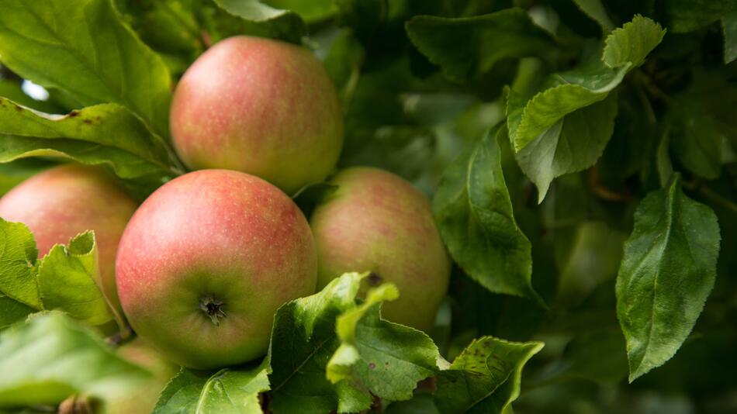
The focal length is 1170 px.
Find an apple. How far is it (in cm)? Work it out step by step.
Position in the image: (212, 266)
Edges: (144, 340), (281, 191)
Size in pixels = √((281 − 144)² + (340 − 191)²) = 202 px
Actual size ≈ 7.5 cm
Depth = focal length × actual size ÷ size in pixels = 1170 × 7.5 ÷ 202 = 43.4 cm
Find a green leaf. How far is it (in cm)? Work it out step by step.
Position in the image: (666, 275)
Edges: (639, 376), (678, 176)
Size in pixels = √((678 − 639)² + (376 − 176)²) = 204 px
Actual size ≈ 7.7 cm
Depth = focal length × actual size ÷ size in pixels = 1170 × 7.7 ÷ 204 = 44.2 cm
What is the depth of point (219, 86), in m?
0.476
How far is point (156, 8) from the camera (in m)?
0.518
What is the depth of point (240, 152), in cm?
47.3
